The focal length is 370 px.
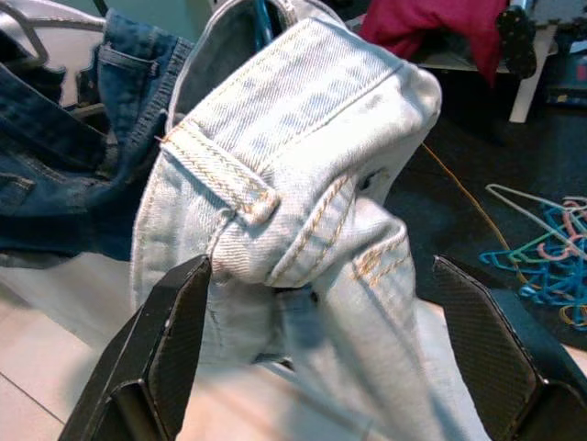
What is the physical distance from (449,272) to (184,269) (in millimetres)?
72

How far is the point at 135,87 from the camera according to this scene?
321mm

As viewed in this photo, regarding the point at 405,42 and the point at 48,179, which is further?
the point at 405,42

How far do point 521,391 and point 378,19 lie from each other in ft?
3.683

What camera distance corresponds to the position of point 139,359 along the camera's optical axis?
71mm

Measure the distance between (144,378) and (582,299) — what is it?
3.443ft

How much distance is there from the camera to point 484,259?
916 millimetres

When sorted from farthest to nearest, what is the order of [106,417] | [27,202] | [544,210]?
[544,210] > [27,202] > [106,417]

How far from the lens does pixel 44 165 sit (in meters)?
0.333

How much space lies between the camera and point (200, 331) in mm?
99

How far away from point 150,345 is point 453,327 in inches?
2.95

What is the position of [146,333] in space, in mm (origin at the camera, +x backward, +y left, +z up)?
(-76, 31, -24)

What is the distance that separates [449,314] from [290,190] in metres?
0.061

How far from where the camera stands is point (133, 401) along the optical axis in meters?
0.066

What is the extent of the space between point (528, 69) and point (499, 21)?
0.434ft

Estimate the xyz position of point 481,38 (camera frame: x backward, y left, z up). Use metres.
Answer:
(-0.917, -0.471, 0.444)

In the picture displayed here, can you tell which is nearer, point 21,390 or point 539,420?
point 539,420

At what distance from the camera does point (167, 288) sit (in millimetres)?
89

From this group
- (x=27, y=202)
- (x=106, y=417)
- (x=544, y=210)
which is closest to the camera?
(x=106, y=417)

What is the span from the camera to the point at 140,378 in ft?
0.218

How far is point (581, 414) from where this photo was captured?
0.064m

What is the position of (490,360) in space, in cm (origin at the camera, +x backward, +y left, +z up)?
(-8.0, -4.3, -3.1)

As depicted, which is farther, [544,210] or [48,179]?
[544,210]
